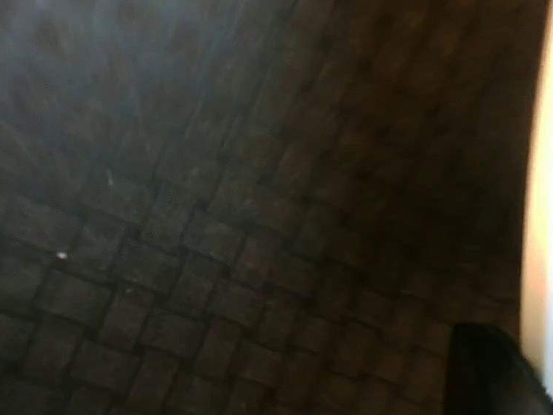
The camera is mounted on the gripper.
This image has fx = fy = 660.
Input: How far off is the surface at (341,284) from whoever took this picture, in cm? Just the number.
Output: 15.4
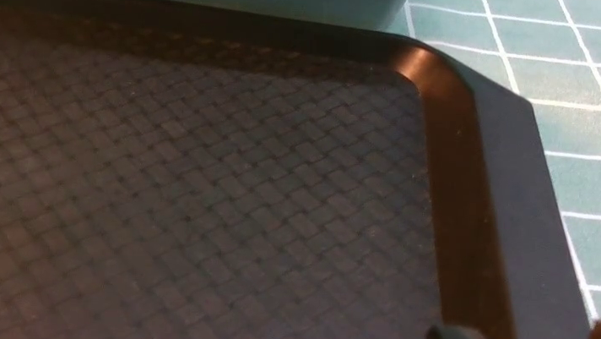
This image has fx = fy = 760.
Input: How far off is the surface at (496,150) from whoever took this picture, in cm? Just the number.
Output: 30.8
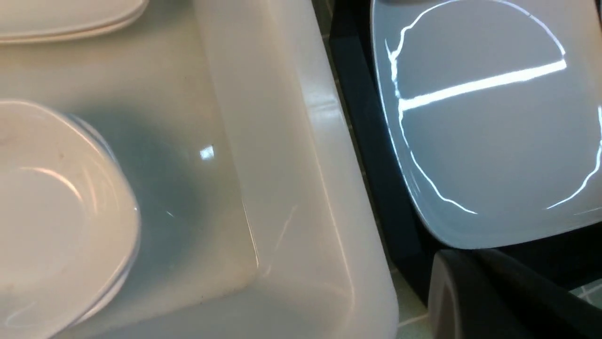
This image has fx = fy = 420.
Input: How far off is the surface at (378,151) from whoever took this picture, in cm? Just the number.
Output: 32.3
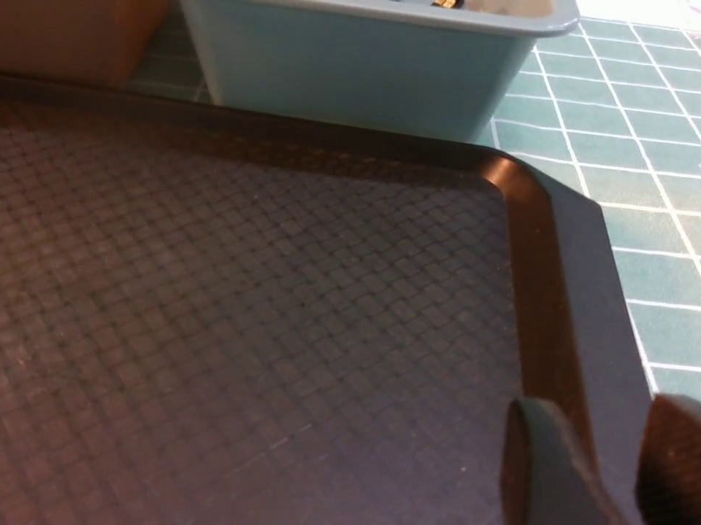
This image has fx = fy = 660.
Input: How far off is the surface at (231,467) from whoever took this picture, in cm? Just the number.
Output: 22.9
